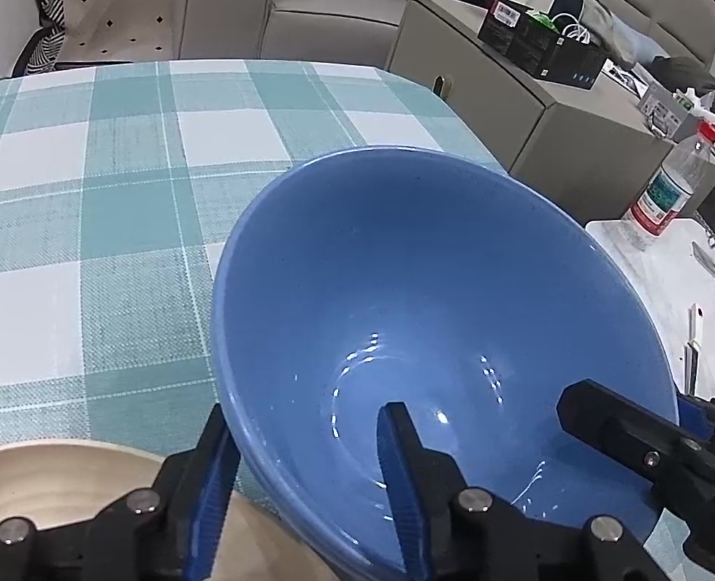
What is the depth value of the point at 446,419? Answer in a sentence. The point at 446,419 has a depth from the camera of 19.7 cm.
please estimate depth for the point at 428,203
Answer in a sentence. The estimated depth of the point at 428,203 from the camera is 19.1 cm.
How far does the point at 364,122 lie from the point of view of this shot? Answer in a sentence. Measured from the camera, the point at 364,122 is 38.7 cm away.
what depth is the point at 38,13 at
Answer in a sentence. The distance between the lens and the point at 38,13 is 105.9 cm.
Estimate how far from the lens the point at 79,506 is. Answer in a sentence. The z-distance from the camera to the point at 79,506 is 12.8 cm.
Quick one: depth of the point at 604,404? Answer in a sentence. Looking through the camera, the point at 604,404 is about 12.7 cm away.
Please give distance of the point at 364,122 from the point at 428,203. Answer in a sentence. From the point at 364,122 to the point at 428,203 it is 22.8 cm.
